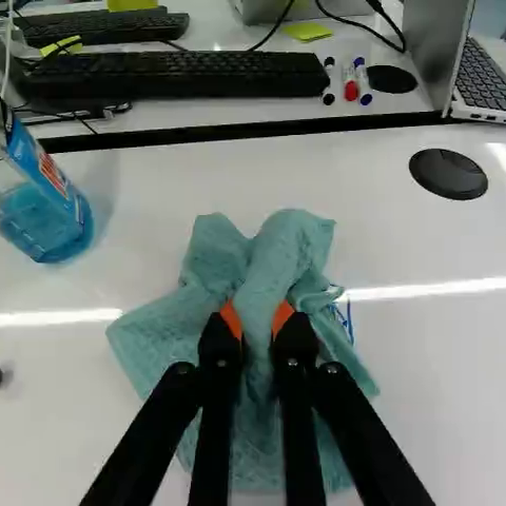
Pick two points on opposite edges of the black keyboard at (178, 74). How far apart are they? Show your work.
Actual size ~ 42.2 cm
Edges: (27, 77), (324, 72)
Apparent size = sqrt((324 - 27)**2 + (77 - 72)**2) = 297 px
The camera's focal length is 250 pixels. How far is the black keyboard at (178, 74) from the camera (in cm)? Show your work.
Depth = focal length * actual size / apparent size = 250 * 42.2 / 297 = 35.5 cm
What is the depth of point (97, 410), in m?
0.177
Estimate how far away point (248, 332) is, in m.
0.135
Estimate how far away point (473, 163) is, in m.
0.307
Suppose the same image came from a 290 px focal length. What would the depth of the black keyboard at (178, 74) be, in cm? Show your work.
Depth = focal length * actual size / apparent size = 290 * 42.2 / 297 = 41.2 cm
